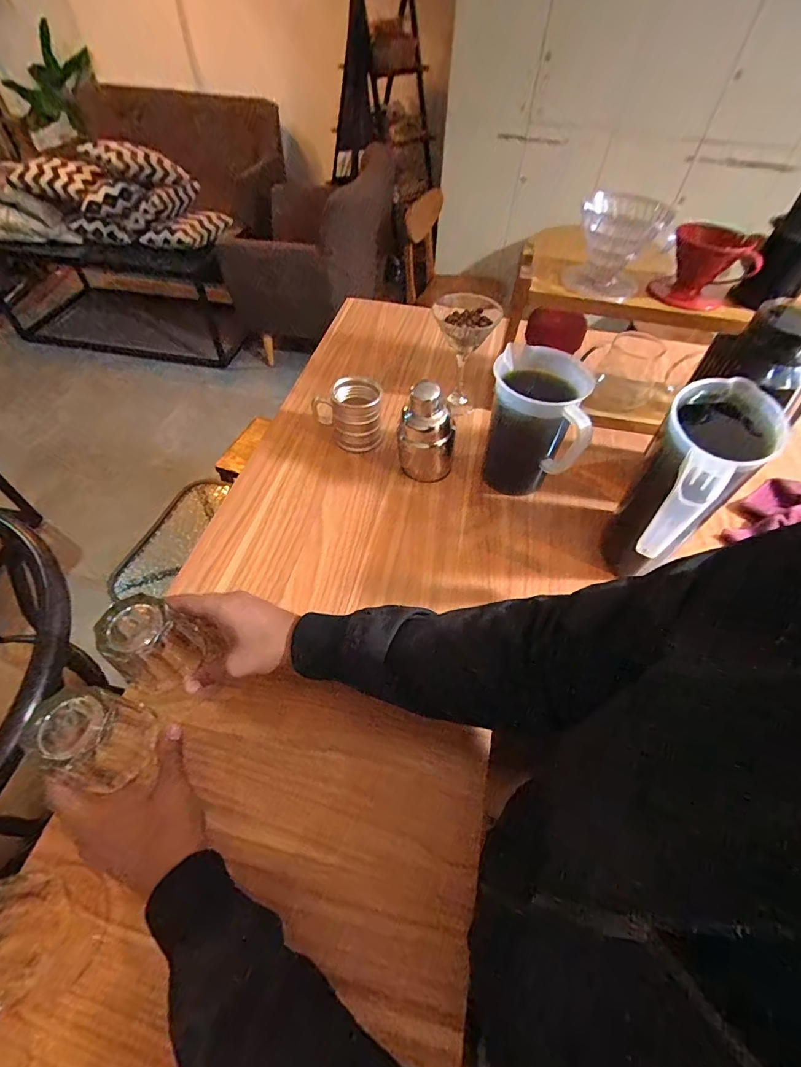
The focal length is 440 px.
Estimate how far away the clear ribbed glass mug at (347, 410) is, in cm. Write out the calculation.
Endpoints: (347, 376), (347, 452)
Actual size ≈ 11.5 cm
Apparent size = 452 − 376 = 76 px
Depth = focal length × actual size / apparent size = 440 × 11.5 / 76 = 66.6 cm
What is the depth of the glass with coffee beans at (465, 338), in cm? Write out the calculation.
Endpoints: (444, 295), (464, 410)
Actual size ≈ 18.7 cm
Apparent size = √((464 − 444)² + (410 − 295)²) = 117 px
Depth = focal length × actual size / apparent size = 440 × 18.7 / 117 = 70.3 cm
